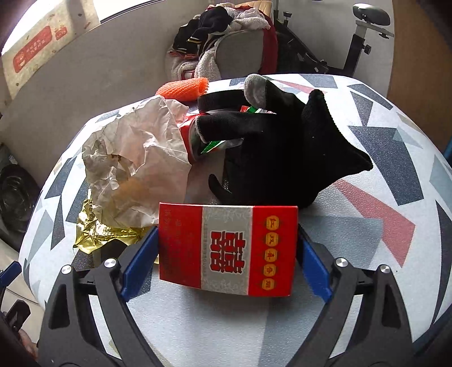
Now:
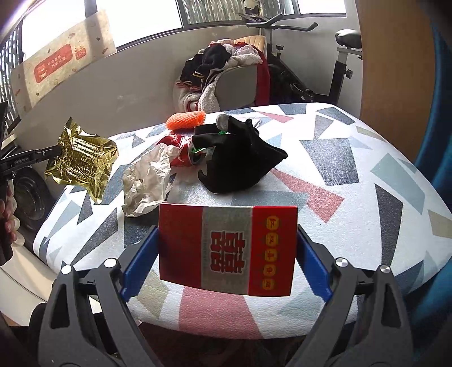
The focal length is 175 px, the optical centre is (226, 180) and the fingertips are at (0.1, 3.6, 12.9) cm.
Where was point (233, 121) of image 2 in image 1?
[273, 90]
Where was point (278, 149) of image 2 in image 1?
[360, 151]
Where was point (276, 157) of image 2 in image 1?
[357, 165]
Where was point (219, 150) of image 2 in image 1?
[249, 145]
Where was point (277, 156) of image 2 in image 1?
[359, 164]
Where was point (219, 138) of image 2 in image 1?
[252, 121]
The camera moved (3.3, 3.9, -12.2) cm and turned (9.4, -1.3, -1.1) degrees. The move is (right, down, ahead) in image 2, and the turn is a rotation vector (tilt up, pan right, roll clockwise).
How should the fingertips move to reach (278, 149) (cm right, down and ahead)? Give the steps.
Same point in image 1: (360, 151)
Lens distortion: too large to triangulate
Depth by eye ~ 21.8 cm
Right of the camera ~ 6.8 cm
Down from the camera ~ -4.1 cm
Offset = (right, down, depth) - fingertips = (6.8, -4.1, 21.8) - (0.1, 3.6, 12.9) = (6.7, -7.7, 8.9) cm
Would the fingertips close on that exact spot? no
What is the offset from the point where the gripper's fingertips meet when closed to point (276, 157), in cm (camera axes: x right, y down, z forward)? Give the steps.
Same point in image 1: (357, 165)
Lens distortion: too large to triangulate
Depth by eye ~ 22.0 cm
Right of the camera ~ 6.5 cm
Down from the camera ~ -3.1 cm
Offset = (right, down, depth) - fingertips = (6.5, -3.1, 22.0) - (0.1, 3.6, 12.9) = (6.4, -6.7, 9.1) cm
Would the fingertips close on that exact spot? no
